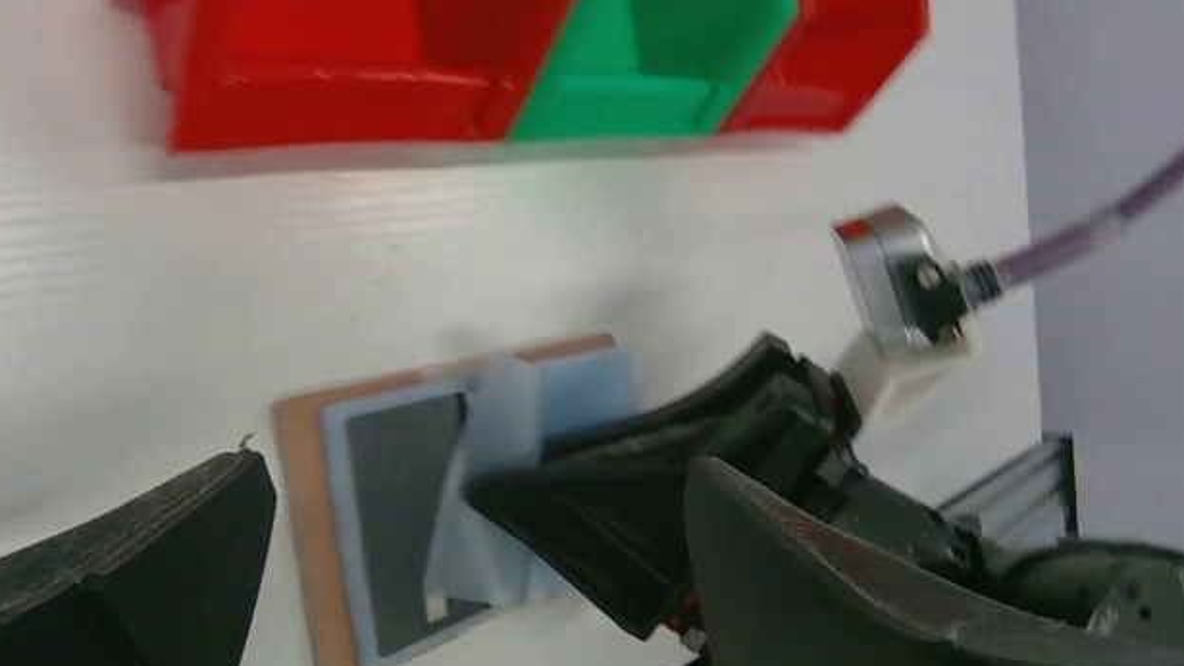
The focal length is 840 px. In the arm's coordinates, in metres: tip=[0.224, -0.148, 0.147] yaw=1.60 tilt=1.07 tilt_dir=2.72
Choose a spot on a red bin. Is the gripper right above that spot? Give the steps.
Red bin: pixel (355, 22)
Going straight down, the gripper lands at: (207, 434)
Gap right in the picture ≈ 0.048 m
Gap up in the picture ≈ 0.143 m
Picture right, in the arm's axes = (cos(yaw), sin(yaw)) = (cos(1.60), sin(1.60)) = (-0.029, 1.000)
Picture up, in the arm's axes = (-sin(yaw), cos(yaw)) = (-1.000, -0.029)
Move = gap right × picture right + gap up × picture up = 0.048 × (-0.029, 1.000) + 0.143 × (-1.000, -0.029) = (-0.144, 0.044) m
Target = tip + move = (0.224, -0.148) + (-0.144, 0.044) = (0.080, -0.104) m
Length of the move = √((-0.144)² + 0.044²) = 0.151 m
Lined up (within 0.02 m)? 0.151 ≥ 0.02, so no
